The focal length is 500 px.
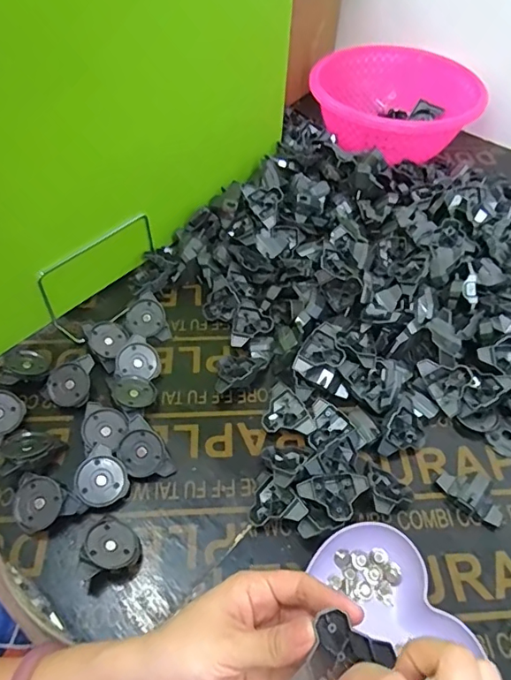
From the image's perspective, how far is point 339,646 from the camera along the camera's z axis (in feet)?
0.91

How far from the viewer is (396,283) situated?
57.3cm

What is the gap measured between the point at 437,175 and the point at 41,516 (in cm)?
63.0

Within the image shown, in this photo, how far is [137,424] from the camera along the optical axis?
45.9cm

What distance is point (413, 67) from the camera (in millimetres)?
796

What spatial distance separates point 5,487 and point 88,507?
0.08 m

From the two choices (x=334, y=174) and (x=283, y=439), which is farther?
(x=334, y=174)

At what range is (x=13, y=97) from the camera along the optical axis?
250mm

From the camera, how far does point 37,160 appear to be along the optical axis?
0.32 metres

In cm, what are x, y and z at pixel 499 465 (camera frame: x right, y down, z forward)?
(23.1, 11.9, 47.0)

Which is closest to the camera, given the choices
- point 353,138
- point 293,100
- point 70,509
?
point 70,509

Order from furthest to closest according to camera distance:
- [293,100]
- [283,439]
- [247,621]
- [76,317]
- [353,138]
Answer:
[293,100] → [353,138] → [76,317] → [283,439] → [247,621]

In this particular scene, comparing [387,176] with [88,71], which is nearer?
[88,71]

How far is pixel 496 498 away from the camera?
0.45m

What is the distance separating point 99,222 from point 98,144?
0.412ft

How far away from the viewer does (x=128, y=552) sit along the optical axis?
1.321 feet

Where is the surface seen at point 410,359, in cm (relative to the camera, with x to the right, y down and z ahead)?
(16.4, 2.1, 52.6)

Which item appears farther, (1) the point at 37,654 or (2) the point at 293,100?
(2) the point at 293,100

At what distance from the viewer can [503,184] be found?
0.72 metres

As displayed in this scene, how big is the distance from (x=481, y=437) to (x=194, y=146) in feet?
1.36

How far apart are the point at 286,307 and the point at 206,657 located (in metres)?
0.37

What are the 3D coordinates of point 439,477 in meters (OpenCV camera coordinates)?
(0.170, 0.127, 0.458)

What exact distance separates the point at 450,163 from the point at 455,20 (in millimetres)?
208
